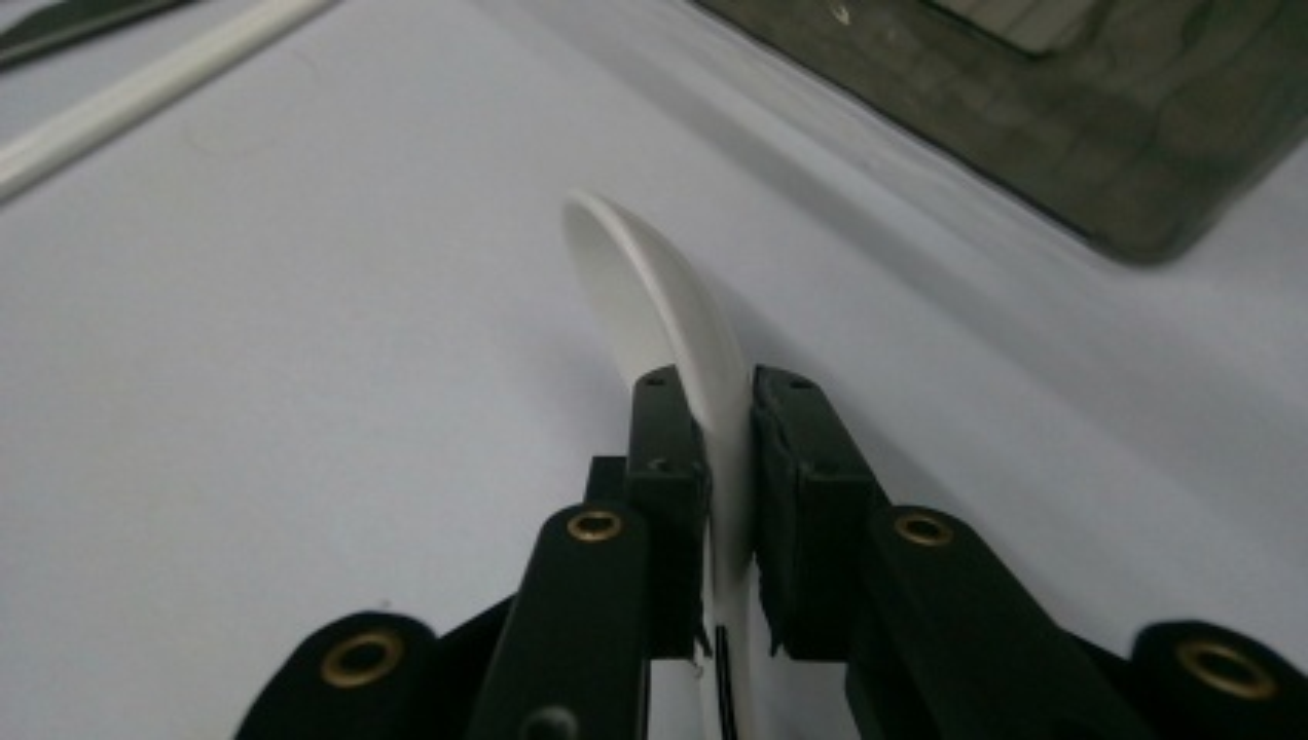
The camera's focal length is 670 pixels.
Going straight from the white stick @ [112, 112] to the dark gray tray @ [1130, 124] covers 251 mm.
